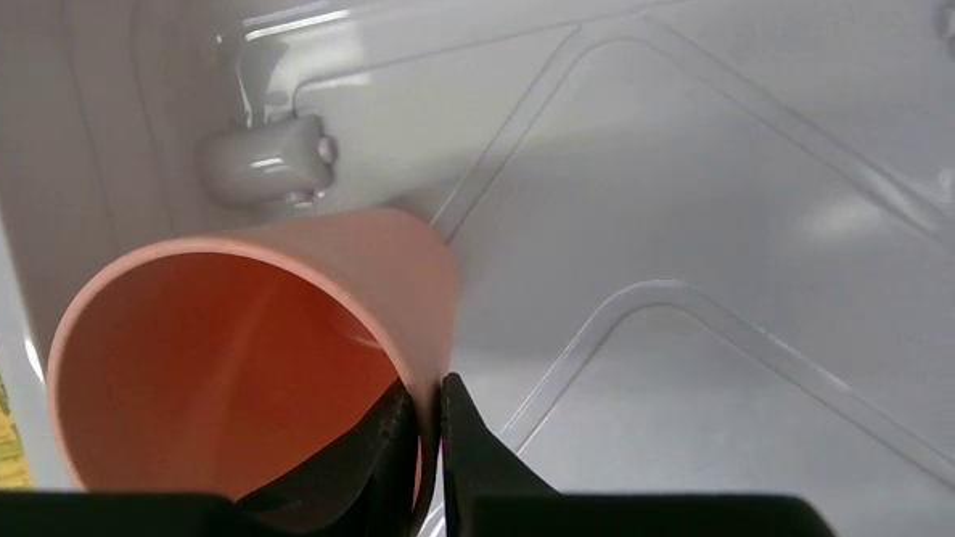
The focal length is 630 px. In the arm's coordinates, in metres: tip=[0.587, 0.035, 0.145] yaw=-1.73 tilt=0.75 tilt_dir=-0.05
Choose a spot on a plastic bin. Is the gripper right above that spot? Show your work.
Plastic bin: at (671, 131)
Going straight down, the gripper lands at: (471, 311)
Gap right in the picture ≈ 0.078 m
Gap up in the picture ≈ 0.073 m
Picture right, in the arm's axes = (cos(yaw), sin(yaw)) = (cos(-1.73), sin(-1.73)) = (-0.159, -0.987)
Picture up, in the arm's axes = (-sin(yaw), cos(yaw)) = (0.987, -0.159)
Move = gap right · picture right + gap up · picture up = 0.078 · (-0.159, -0.987) + 0.073 · (0.987, -0.159) = (0.060, -0.089) m
New position = tip + move = (0.587, 0.035) + (0.060, -0.089) = (0.647, -0.054) m
Length of the move = √(0.060² + (-0.089)²) = 0.107 m
Lined up (within 0.02 m)? 0.107 ≥ 0.02, so no
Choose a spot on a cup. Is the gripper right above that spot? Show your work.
Cup: at (213, 356)
Going straight down, the gripper lands at: (471, 311)
Gap right in the picture ≈ -0.067 m
Gap up in the picture ≈ -0.001 m
Picture right, in the arm's axes = (cos(yaw), sin(yaw)) = (cos(-1.73), sin(-1.73)) = (-0.159, -0.987)
Picture up, in the arm's axes = (-sin(yaw), cos(yaw)) = (0.987, -0.159)
Move = gap right · picture right + gap up · picture up = -0.067 · (-0.159, -0.987) + (-0.001) · (0.987, -0.159) = (0.010, 0.066) m
New position = tip + move = (0.587, 0.035) + (0.010, 0.066) = (0.597, 0.101) m
Length of the move = √(0.010² + 0.066²) = 0.067 m
Lined up (within 0.02 m)? 0.067 ≥ 0.02, so no
